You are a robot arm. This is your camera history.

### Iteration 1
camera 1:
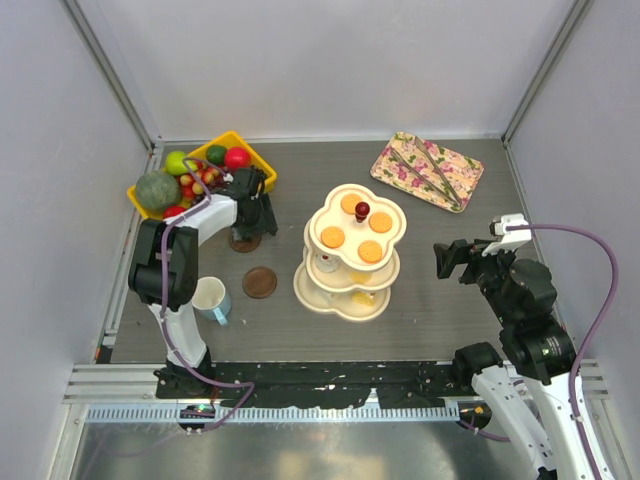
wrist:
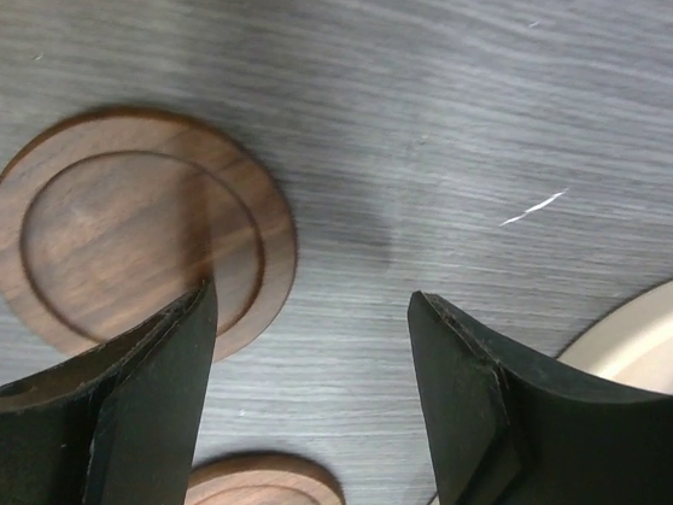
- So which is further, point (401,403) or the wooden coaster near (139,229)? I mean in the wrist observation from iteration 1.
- Seen from the camera, of point (401,403) and the wooden coaster near (139,229) the further one is point (401,403).

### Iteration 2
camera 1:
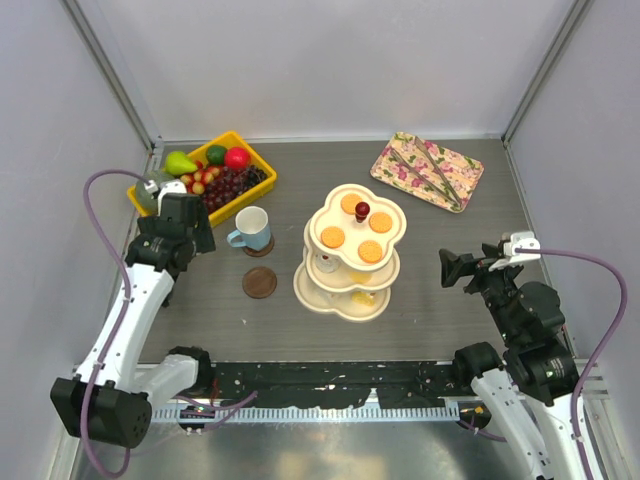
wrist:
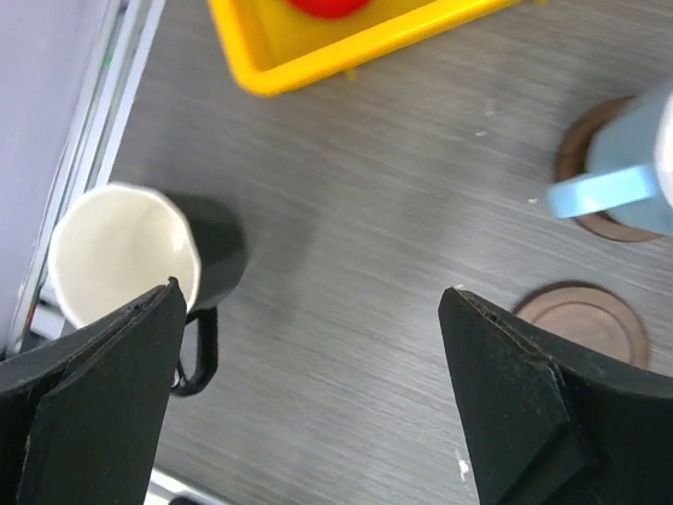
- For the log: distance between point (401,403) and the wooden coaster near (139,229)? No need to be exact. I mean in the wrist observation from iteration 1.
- A straight line from point (401,403) to the wooden coaster near (139,229) would be 13 centimeters long.
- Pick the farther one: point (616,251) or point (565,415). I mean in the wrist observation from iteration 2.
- Of the pair point (616,251) and point (565,415), the one farther out is point (616,251).
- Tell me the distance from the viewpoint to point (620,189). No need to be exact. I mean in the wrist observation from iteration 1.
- In camera coordinates, point (620,189) has a depth of 17 centimeters.
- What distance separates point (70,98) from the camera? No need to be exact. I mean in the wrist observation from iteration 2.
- The distance between the lens and point (70,98) is 38 centimeters.
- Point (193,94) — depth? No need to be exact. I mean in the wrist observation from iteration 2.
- Relative to the camera, point (193,94) sits at a depth of 34 centimeters.
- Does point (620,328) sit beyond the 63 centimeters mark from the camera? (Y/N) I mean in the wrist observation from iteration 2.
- N.
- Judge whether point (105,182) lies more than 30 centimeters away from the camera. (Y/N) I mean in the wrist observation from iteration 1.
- N.
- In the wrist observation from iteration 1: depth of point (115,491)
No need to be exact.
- The image puts point (115,491) at a depth of 7 centimeters.
